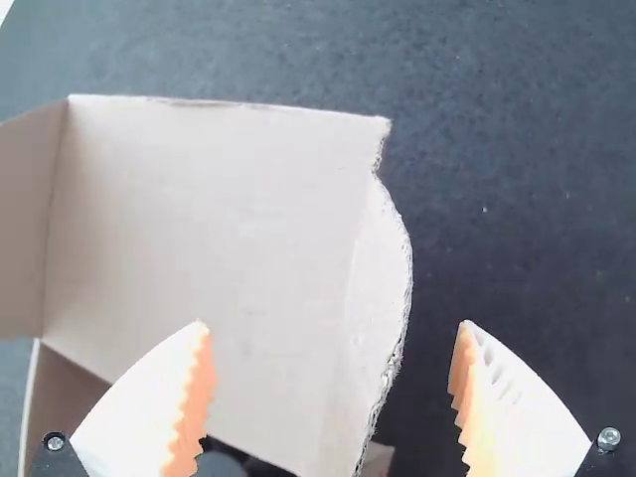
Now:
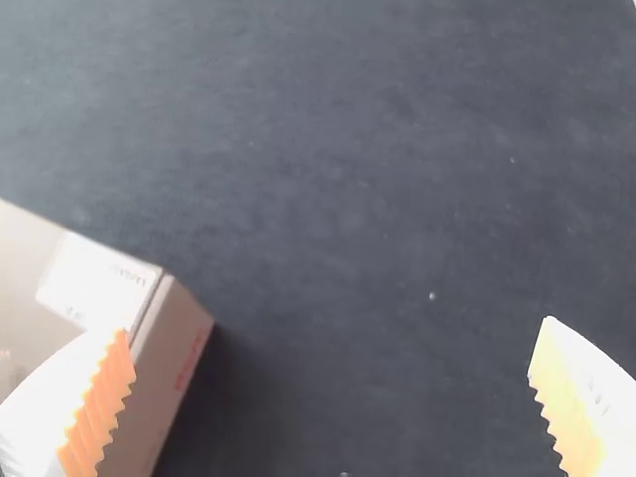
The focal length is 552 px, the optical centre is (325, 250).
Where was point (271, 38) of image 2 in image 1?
[505, 21]
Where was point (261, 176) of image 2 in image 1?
[495, 264]
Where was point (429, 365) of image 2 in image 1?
out of view
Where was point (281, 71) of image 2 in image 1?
[524, 81]
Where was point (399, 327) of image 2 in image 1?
out of view
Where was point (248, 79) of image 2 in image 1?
[477, 89]
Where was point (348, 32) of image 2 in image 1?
[610, 29]
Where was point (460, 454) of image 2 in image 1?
out of view
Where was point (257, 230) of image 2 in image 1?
hidden
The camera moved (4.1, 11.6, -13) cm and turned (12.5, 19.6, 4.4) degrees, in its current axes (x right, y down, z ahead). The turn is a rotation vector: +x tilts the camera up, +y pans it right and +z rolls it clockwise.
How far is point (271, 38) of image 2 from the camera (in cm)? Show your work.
Same point in image 1: (505, 21)
Lens distortion: too large to triangulate
Estimated depth ≈ 45.6 cm
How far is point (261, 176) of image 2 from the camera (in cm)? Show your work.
Same point in image 1: (495, 264)
Lens distortion: too large to triangulate
Estimated depth ≈ 39.7 cm
